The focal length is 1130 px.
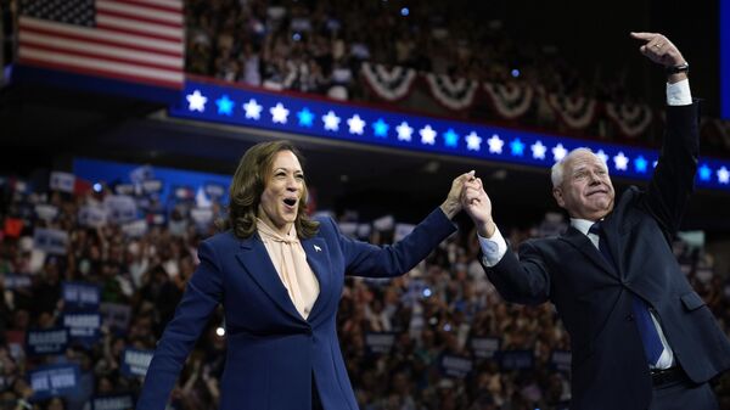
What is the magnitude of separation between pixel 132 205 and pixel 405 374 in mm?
3868

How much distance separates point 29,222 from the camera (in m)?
11.5

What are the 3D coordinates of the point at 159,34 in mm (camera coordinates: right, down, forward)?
(-2257, -1875, 12430)

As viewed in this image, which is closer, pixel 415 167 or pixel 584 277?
pixel 584 277

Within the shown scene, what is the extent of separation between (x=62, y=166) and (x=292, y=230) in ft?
45.5

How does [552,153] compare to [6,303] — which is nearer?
[6,303]

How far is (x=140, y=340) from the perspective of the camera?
9086 mm

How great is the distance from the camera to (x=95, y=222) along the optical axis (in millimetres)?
11602

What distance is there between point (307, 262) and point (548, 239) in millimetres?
834

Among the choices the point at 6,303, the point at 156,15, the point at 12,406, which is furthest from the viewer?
the point at 156,15

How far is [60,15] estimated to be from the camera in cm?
1183

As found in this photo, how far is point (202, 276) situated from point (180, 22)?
982 centimetres

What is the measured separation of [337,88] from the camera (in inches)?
608

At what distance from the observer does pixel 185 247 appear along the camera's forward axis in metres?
11.4

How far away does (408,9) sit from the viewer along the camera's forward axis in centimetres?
1872

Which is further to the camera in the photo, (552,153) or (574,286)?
(552,153)

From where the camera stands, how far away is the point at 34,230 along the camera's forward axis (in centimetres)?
1062

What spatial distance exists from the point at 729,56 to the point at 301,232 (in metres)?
4.87

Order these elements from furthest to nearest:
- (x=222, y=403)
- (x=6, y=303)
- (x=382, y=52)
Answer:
(x=382, y=52)
(x=6, y=303)
(x=222, y=403)

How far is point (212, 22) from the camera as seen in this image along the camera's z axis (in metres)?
14.7

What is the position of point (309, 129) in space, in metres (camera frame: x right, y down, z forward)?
(-0.73, -1.00, 14.95)

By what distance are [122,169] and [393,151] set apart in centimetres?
405

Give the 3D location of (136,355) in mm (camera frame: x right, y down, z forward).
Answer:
(-1726, 1141, 8539)
